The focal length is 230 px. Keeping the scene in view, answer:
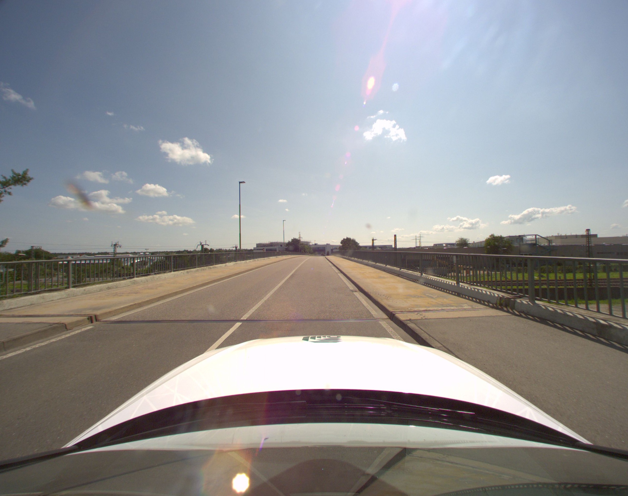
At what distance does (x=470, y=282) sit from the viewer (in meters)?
6.54

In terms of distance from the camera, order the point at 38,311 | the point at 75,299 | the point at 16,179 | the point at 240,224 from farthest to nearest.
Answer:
the point at 240,224, the point at 16,179, the point at 75,299, the point at 38,311

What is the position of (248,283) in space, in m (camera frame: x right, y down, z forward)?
(-3.16, 1.64, 10.64)

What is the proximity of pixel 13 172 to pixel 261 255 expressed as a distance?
24340mm

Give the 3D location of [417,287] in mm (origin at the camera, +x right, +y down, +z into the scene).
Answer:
(3364, 1353, 7962)

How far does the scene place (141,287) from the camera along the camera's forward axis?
8.65 meters

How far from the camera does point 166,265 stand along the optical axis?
469 inches

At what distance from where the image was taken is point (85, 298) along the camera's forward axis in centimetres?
686

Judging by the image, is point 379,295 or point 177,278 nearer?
point 379,295

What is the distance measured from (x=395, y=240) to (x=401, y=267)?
4410 cm

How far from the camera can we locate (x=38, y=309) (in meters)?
5.64

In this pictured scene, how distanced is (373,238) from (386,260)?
58238 mm

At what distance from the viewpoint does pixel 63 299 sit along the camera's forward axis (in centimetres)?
663

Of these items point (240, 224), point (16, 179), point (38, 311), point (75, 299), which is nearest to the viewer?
point (38, 311)

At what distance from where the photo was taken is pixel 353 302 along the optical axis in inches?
262

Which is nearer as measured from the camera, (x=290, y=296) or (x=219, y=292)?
(x=290, y=296)

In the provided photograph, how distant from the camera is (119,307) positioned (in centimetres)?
584

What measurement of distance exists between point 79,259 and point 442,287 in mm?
11715

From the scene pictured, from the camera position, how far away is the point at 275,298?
7.26 metres

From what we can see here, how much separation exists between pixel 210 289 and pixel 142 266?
384 centimetres

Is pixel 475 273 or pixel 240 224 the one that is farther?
pixel 240 224

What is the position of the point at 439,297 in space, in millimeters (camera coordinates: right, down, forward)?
(3201, 1326, 6232)

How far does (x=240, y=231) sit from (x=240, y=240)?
90cm
